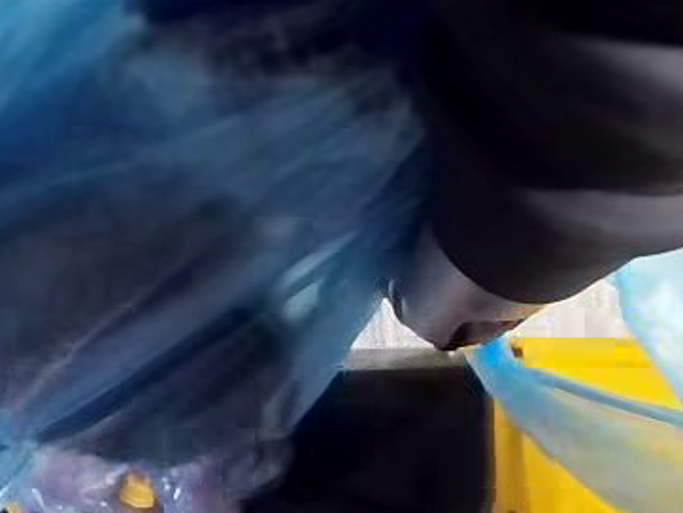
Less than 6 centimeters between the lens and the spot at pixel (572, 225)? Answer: no
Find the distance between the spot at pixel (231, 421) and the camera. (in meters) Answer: 0.093
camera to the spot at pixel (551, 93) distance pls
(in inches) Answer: 3.0
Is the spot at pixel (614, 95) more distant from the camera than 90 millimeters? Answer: no
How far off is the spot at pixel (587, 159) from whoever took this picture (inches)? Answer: 3.1
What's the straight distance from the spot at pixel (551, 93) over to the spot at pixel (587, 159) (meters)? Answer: 0.012
